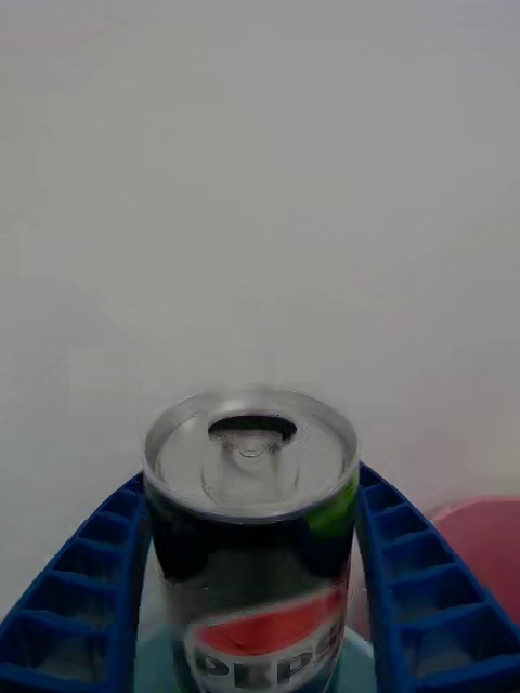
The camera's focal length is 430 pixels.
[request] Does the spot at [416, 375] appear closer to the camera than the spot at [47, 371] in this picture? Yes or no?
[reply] no
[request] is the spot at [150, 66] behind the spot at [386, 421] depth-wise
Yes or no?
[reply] no
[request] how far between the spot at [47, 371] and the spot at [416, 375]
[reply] about 19.6 centimeters
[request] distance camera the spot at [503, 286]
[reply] about 25.1 centimeters
